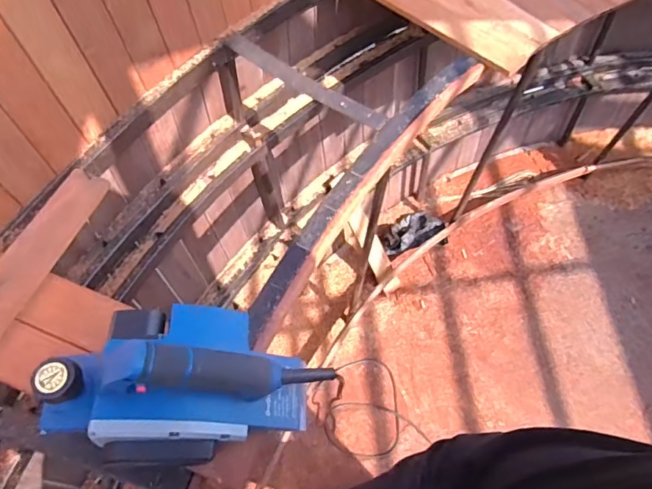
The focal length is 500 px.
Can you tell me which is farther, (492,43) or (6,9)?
(492,43)

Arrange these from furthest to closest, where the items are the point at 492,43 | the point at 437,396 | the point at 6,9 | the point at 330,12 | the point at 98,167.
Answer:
the point at 437,396 > the point at 330,12 > the point at 492,43 > the point at 98,167 > the point at 6,9

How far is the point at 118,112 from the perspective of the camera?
2.524 feet

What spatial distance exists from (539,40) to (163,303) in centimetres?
88.6

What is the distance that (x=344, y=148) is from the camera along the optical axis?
1395 mm

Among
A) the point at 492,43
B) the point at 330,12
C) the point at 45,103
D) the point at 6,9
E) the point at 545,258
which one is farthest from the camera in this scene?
the point at 545,258

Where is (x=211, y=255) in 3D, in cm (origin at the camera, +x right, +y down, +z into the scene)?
(-26.9, 2.5, 118.0)

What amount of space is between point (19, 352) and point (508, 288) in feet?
4.458

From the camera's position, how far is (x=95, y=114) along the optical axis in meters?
0.736

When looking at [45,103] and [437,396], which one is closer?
[45,103]

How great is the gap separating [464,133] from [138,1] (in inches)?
42.26

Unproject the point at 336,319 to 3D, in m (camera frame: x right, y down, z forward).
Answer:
(0.031, 0.221, 1.476)

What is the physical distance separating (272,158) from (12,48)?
616mm

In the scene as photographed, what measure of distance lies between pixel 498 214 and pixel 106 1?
4.393 feet

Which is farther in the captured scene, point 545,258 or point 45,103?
point 545,258

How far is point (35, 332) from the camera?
59.8cm

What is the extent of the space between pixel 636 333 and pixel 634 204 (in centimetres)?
51.5

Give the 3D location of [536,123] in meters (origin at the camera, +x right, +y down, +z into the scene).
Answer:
(0.753, -0.432, 1.802)

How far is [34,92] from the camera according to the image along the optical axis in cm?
64.5

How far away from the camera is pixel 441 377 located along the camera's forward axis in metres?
1.431

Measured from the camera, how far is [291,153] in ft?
4.056

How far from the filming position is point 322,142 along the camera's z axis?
131.9cm

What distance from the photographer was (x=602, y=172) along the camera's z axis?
1791 mm
